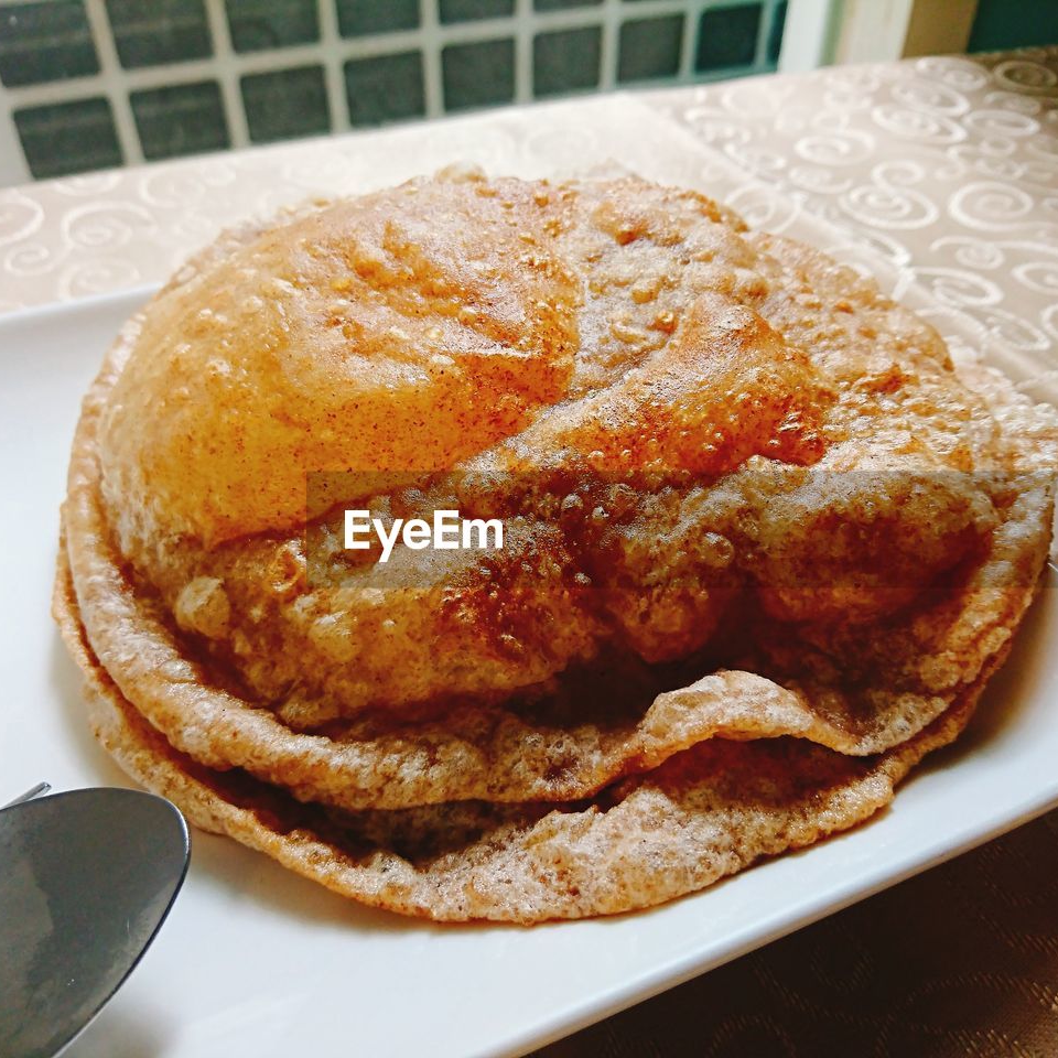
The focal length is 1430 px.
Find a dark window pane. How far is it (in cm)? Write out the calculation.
Position in the image: (68, 137)
Endpoints: (19, 137), (115, 137)
Apparent size = 115 - 19 = 96 px
Actual size ~ 3.8 cm
Distance from the camera = focal length * actual size / apparent size = 1430 * 3.8 / 96 = 56.6 cm
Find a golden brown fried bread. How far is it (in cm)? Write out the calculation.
Position in the image: (613, 583)
Endpoints: (63, 548), (1043, 533)
Apparent size = sqrt((1043 - 63)**2 + (548 - 533)**2) = 980 px
Actual size ~ 14.0 cm
Distance from the camera = focal length * actual size / apparent size = 1430 * 14.0 / 980 = 20.4 cm
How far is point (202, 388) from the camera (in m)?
0.207
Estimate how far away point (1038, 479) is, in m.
0.212
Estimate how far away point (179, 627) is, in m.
0.210
